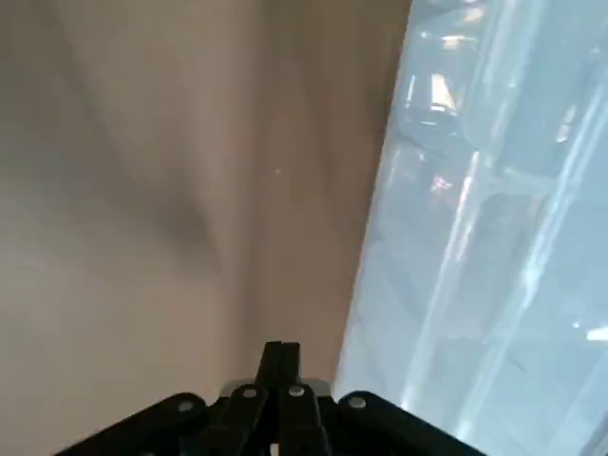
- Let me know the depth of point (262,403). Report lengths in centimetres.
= 10.6
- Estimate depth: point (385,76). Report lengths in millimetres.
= 179
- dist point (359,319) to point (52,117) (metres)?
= 0.199
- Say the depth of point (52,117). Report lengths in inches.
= 6.7
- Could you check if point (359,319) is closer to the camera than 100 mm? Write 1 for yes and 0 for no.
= 0
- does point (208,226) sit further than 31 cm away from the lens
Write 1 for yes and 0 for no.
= 0
